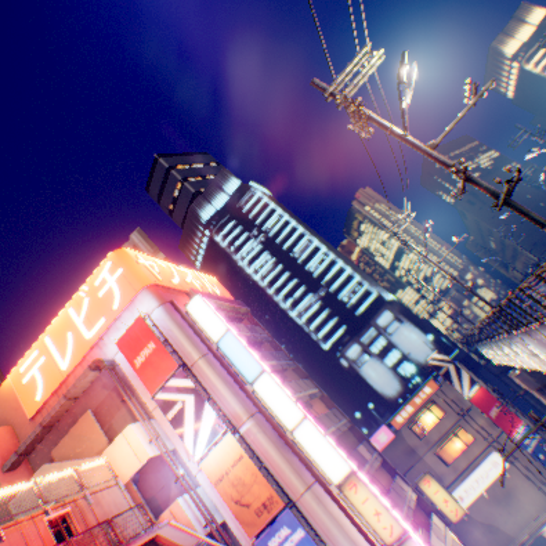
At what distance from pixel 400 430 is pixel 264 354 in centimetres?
1908

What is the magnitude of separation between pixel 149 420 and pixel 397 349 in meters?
55.7

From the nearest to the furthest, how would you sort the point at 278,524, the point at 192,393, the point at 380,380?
the point at 278,524
the point at 192,393
the point at 380,380

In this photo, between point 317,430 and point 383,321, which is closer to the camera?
point 317,430

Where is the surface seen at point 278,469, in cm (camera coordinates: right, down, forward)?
(10, 1025, 2482)

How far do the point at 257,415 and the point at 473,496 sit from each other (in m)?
28.3

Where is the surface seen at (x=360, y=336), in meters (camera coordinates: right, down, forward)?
(13.92, 10.27, 77.10)

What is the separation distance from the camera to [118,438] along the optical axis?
25.1m

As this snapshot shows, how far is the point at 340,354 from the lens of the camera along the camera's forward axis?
77676mm

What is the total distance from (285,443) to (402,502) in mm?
11787

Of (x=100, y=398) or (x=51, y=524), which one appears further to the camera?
(x=100, y=398)

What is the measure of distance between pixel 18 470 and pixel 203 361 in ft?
48.4

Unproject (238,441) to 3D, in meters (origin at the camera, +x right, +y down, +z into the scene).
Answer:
(-2.03, 8.96, 24.83)

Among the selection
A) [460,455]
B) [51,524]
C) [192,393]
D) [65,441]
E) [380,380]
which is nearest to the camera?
[51,524]

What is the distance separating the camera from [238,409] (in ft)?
85.6

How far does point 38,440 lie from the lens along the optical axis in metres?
28.4

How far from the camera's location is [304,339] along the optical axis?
80.0 m

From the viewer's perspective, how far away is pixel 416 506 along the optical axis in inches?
1437

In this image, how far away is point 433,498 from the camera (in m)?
36.0

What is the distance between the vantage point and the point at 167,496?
2661 cm

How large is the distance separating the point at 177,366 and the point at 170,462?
5012 mm

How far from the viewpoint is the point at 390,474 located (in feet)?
122

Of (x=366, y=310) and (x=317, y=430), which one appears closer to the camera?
(x=317, y=430)
